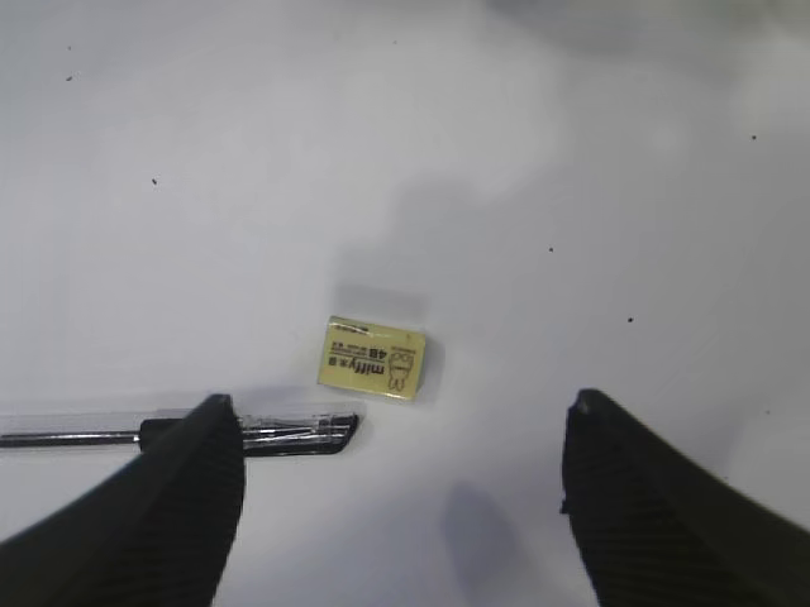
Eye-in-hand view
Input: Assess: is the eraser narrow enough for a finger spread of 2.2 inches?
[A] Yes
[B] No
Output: [A]
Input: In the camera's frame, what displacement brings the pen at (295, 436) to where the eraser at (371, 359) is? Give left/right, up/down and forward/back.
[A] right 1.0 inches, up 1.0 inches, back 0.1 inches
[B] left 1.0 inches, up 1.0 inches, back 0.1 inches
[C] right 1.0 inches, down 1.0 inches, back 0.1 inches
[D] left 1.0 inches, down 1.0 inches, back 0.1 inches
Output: [A]
